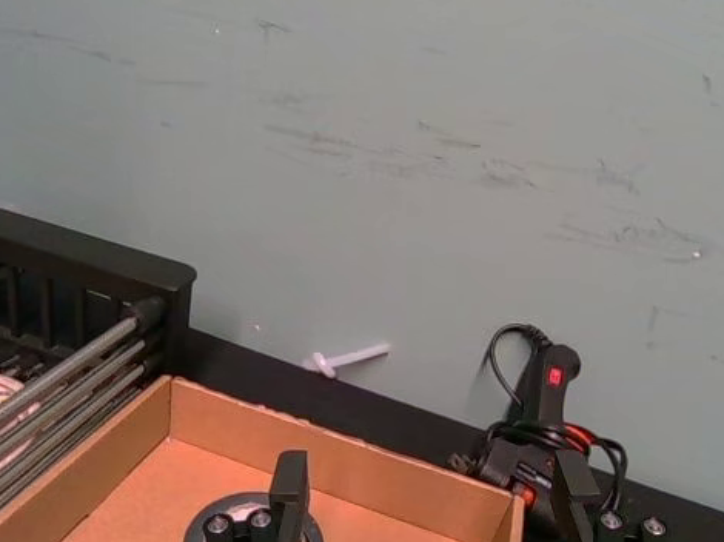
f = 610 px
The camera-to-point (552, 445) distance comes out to 31.3cm.
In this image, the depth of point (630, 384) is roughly 36.5cm.
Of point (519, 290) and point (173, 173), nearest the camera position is point (519, 290).
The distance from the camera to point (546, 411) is 33.0cm.
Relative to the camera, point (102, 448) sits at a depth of 29.1cm.
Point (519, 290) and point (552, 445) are 10.0cm apart.
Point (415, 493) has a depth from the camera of 31.1cm.
